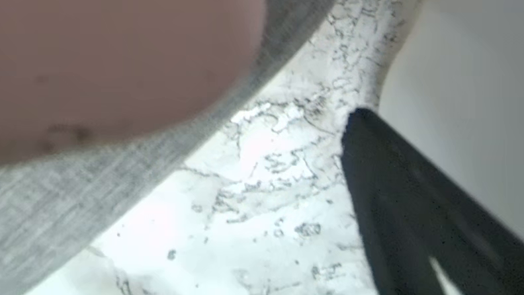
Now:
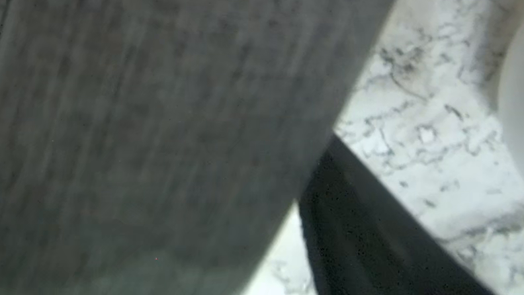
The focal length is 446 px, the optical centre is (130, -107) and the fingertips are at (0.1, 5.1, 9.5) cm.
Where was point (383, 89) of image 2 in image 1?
[300, 128]
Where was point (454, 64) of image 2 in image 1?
[350, 106]
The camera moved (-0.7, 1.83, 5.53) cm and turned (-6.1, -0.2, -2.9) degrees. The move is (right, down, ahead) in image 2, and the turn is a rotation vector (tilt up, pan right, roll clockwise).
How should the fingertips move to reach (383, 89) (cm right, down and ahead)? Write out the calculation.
Same point in image 1: (300, 128)
Lens distortion: small
Without the rotation = (300, 128) rotated by (6.1, 0.2, 2.9) degrees = (283, 78)
Shift in x = 283 − 383 = -100 px
Pixels from centre = 283 − 130 = 153 px
Depth = (focal length × move right − pixels from centre × move ahead) ÷ shift = (446 × (-0.7) − 153 × 5.53) ÷ (-100) = (-312.2 − 846.09) ÷ (-100) = -1158.29 ÷ (-100) = 11.6 cm
Right of the camera ≈ 6.6 cm
Down from the camera ≈ 4.8 cm
Offset = (right, down, depth) − fingertips = (6.6, 4.8, 11.6) − (0.1, 5.1, 9.5) = (6.5, -0.3, 2.1) cm
Between the fingers? no
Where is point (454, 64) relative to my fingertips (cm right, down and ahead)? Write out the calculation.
Same point in image 1: (350, 106)
Lens distortion: small
Without the rotation = (350, 106) rotated by (6.1, 0.2, 2.9) degrees = (333, 61)
Shift in x = 333 − 454 = -121 px
Pixels from centre = 333 − 130 = 203 px
Depth = (focal length × move right − pixels from centre × move ahead) ÷ shift = (446 × (-0.7) − 203 × 5.53) ÷ (-121) = (-312.2 − 1122.59) ÷ (-121) = -1434.79 ÷ (-121) = 11.9 cm
Right of the camera ≈ 8.7 cm
Down from the camera ≈ 4.2 cm
Offset = (right, down, depth) − fingertips = (8.7, 4.2, 11.9) − (0.1, 5.1, 9.5) = (8.6, -0.9, 2.4) cm
Between the fingers? no
